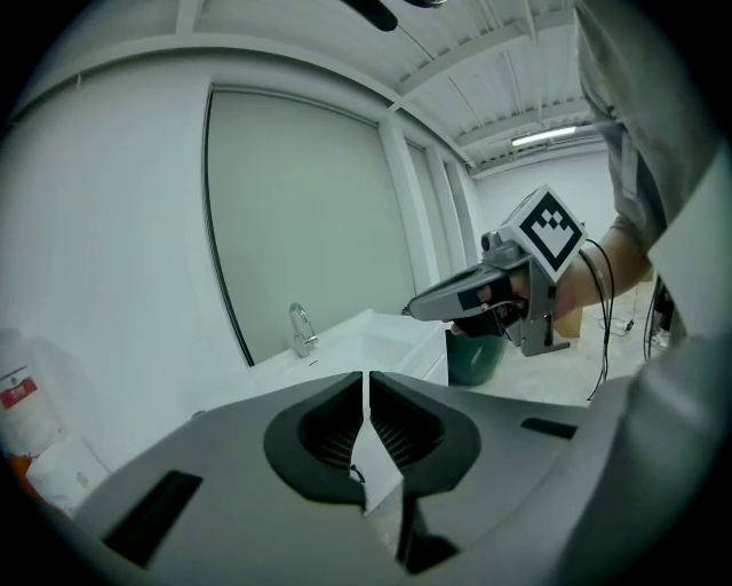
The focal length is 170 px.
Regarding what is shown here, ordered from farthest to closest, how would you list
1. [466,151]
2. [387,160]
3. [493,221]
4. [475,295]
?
[493,221], [466,151], [387,160], [475,295]

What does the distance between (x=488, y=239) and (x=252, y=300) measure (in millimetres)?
936

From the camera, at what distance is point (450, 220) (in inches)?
85.21

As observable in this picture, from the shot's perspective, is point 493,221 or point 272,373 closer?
point 272,373

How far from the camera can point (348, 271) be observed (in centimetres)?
117.3

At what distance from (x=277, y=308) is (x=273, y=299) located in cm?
5.2

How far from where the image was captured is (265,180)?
2.646ft

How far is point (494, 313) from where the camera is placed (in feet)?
0.56

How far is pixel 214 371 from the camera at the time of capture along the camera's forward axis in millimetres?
527

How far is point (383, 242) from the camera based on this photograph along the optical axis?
1417 millimetres

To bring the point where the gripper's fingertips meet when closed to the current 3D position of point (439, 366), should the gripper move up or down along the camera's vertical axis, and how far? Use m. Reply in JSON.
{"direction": "down", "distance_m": 0.277}

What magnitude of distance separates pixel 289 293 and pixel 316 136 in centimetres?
115.5

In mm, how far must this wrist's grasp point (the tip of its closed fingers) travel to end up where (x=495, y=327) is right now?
162

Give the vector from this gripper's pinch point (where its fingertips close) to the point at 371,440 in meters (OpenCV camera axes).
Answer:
(0.009, 0.393, 0.313)

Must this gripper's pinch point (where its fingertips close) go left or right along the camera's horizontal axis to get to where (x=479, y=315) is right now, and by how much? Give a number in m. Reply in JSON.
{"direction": "right", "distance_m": 0.127}

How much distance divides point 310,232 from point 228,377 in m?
0.86

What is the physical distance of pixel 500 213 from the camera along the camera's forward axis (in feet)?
10.28

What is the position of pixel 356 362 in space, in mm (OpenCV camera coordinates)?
(-45, 350, 811)

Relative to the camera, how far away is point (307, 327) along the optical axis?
2.822 feet

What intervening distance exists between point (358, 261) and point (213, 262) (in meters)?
0.88

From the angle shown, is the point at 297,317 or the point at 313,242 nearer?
the point at 297,317

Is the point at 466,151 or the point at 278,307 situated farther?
the point at 466,151

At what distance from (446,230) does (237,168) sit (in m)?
2.40

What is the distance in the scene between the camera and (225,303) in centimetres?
68.1

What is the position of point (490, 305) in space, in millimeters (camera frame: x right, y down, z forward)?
(120, 14, 146)

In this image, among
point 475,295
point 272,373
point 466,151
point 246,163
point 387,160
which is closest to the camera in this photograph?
point 475,295

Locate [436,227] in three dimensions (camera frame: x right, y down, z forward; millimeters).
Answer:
(922, -832, 2084)
